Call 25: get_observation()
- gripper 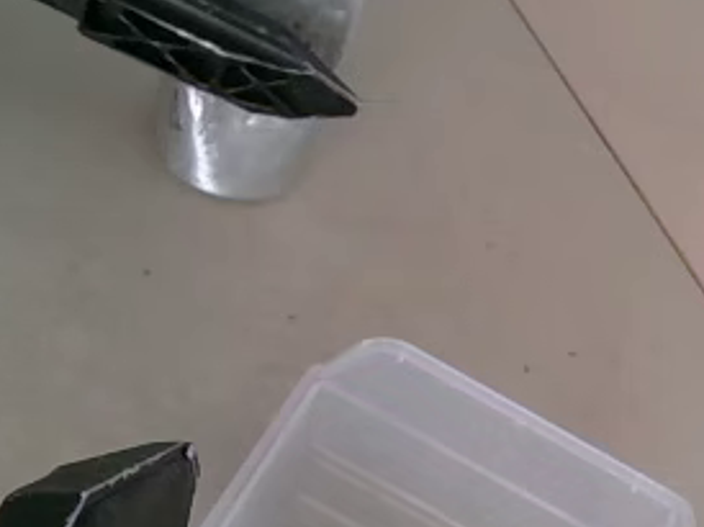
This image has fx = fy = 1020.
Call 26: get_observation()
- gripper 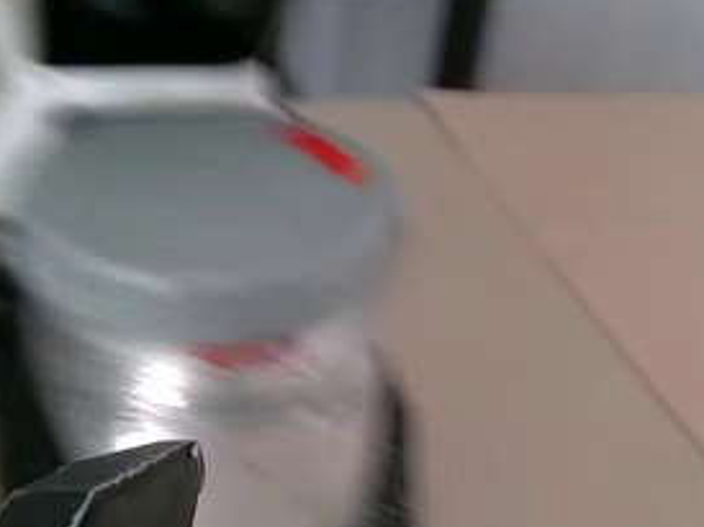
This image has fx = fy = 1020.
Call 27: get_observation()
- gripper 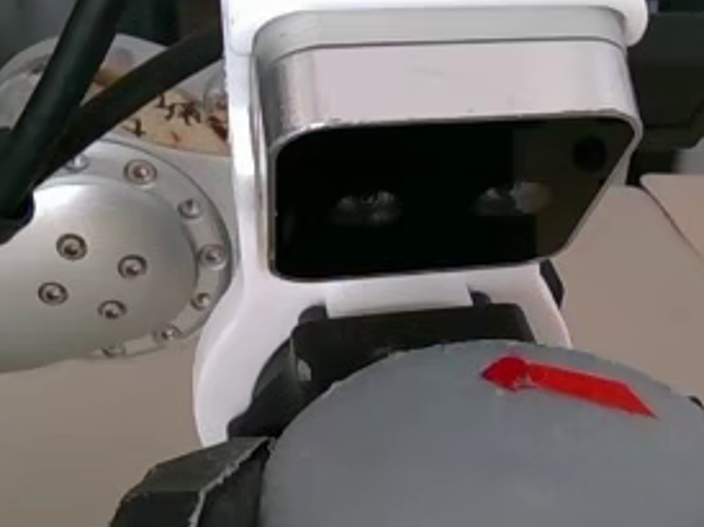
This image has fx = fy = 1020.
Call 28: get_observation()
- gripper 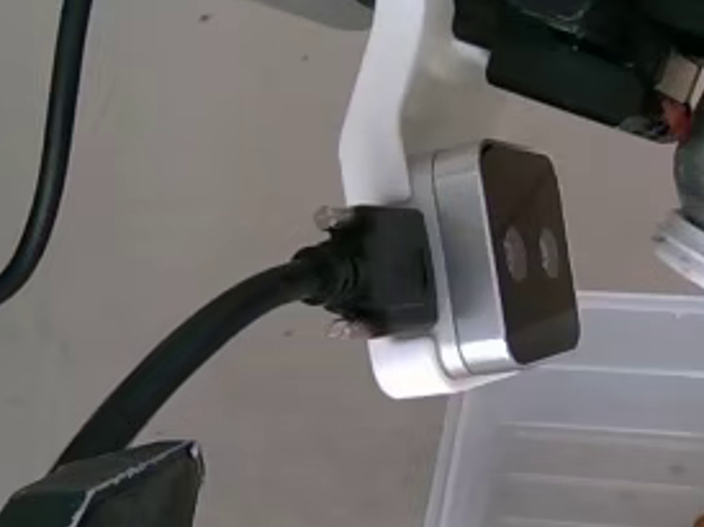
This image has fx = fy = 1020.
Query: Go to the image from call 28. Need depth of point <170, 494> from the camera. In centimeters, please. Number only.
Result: 9
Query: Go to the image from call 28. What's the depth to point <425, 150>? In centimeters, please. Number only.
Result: 16
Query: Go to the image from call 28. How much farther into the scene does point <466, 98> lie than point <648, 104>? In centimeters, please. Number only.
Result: 2
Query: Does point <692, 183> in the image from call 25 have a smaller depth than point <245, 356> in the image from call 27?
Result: No.
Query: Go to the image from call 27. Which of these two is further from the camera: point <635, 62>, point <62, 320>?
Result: point <62, 320>
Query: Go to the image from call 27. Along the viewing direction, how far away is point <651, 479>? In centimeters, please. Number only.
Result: 9
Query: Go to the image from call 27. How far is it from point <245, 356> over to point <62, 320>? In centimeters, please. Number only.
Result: 10
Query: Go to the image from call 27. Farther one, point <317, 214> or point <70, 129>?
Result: point <70, 129>
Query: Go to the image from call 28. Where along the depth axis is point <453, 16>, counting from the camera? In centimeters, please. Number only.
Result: 15
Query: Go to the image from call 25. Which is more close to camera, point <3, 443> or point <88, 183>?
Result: point <3, 443>
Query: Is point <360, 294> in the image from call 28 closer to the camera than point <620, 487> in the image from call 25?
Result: Yes.
